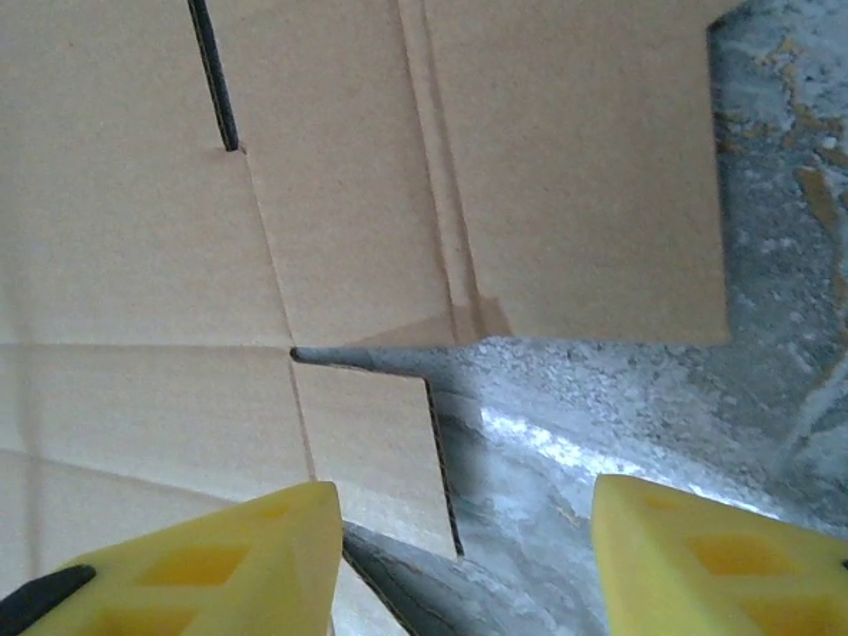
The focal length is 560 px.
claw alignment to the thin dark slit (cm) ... 6.5 to the left, 7.0 up
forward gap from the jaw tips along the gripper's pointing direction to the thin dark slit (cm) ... 8.2
